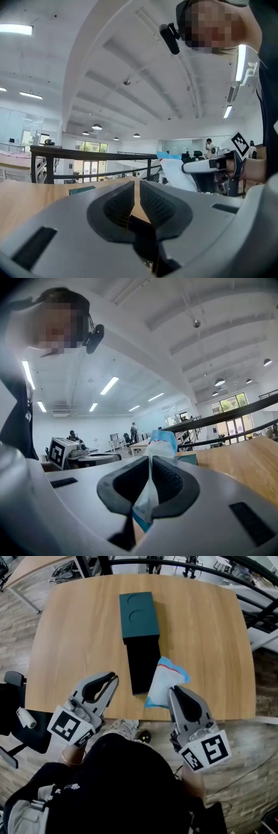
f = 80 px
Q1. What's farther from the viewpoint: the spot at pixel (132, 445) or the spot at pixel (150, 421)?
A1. The spot at pixel (150, 421) sits farther back.

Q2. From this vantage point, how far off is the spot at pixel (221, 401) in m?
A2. The depth is 4.76 m.

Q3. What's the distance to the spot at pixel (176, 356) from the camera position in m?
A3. 2.96 m or so.

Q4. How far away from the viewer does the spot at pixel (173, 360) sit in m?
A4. Approximately 3.12 m.

